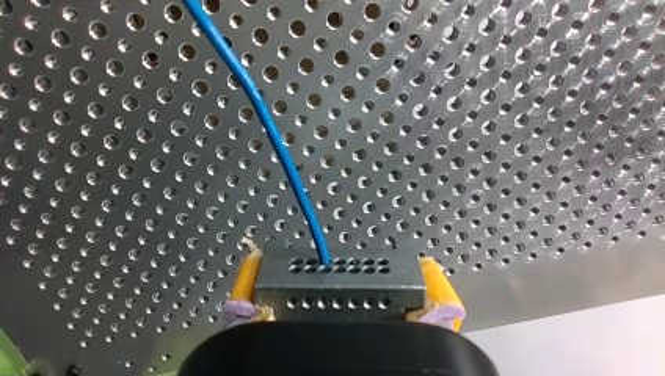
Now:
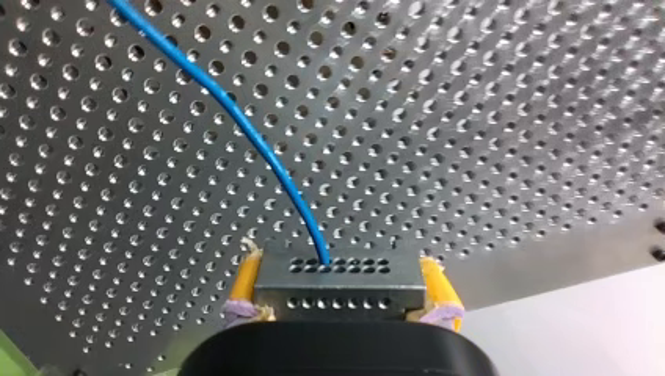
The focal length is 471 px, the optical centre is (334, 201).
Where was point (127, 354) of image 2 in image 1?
[128, 352]
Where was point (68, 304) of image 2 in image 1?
[69, 292]
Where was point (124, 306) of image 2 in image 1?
[131, 297]
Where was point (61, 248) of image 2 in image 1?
[68, 229]
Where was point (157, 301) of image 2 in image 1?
[167, 294]
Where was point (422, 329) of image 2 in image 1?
on the gripper
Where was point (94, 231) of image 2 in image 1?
[107, 212]
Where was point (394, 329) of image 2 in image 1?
on the gripper
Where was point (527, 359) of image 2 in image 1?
out of view
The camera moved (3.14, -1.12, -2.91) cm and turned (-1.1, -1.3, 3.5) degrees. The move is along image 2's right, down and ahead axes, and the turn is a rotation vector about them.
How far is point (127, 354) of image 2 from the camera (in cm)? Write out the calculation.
Match in image 1: (128, 352)
Lens distortion: small
Corrected for the turn = (128, 352) rotated by (1.1, 1.3, -3.5) degrees = (151, 352)
Disparity in x = 151 - 127 = 24 px
Pixels from centre = 151 - 334 = -183 px
Depth = (focal length · move right - pixels from centre · move ahead) / disparity = (471 · 3.14 - (-183) · (-2.91)) / 24 = (1478.94 - 532.53) / 24 = 946.41 / 24 = 39.4 cm
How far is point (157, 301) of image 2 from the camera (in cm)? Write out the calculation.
Match in image 1: (167, 294)
Lens distortion: small
Corrected for the turn = (167, 294) rotated by (1.1, 1.3, -3.5) degrees = (185, 294)
Disparity in x = 185 - 157 = 28 px
Pixels from centre = 185 - 334 = -149 px
Depth = (focal length · move right - pixels from centre · move ahead) / disparity = (471 · 3.14 - (-149) · (-2.91)) / 28 = (1478.94 - 433.59) / 28 = 1045.35 / 28 = 37.3 cm
